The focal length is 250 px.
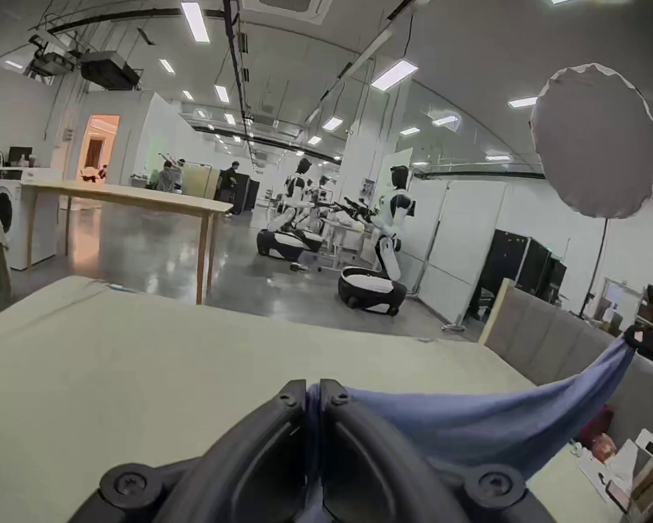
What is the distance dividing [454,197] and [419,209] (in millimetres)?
781

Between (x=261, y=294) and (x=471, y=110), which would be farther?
(x=471, y=110)

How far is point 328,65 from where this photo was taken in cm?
561.4

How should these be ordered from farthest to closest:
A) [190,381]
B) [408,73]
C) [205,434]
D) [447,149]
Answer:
[447,149] → [408,73] → [190,381] → [205,434]

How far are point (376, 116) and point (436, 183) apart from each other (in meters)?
3.11

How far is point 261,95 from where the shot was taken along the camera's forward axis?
7.27 m

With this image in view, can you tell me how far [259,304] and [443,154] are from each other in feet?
29.05

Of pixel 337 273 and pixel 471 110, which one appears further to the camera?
pixel 471 110

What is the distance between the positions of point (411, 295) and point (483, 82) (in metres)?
5.52

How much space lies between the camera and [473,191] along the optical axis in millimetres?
2697

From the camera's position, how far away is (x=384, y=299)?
249.0 cm

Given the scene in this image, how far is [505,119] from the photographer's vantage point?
540.6 cm

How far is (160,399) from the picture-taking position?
0.38m

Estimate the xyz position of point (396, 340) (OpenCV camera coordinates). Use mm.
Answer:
(299, 328, 1001)

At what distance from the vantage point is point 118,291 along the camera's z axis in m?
0.69

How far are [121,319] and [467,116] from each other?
9.18 m

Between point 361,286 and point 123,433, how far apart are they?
2.30m

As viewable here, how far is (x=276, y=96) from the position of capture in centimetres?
736.9

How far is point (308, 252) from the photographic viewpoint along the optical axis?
4762 millimetres

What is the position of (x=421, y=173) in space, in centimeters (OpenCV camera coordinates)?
(369.2, -342.3, 902.2)

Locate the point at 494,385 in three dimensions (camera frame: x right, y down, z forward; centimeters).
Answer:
(65.4, 46.5, 75.7)

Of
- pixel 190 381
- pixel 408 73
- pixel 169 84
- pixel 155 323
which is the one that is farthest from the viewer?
pixel 169 84
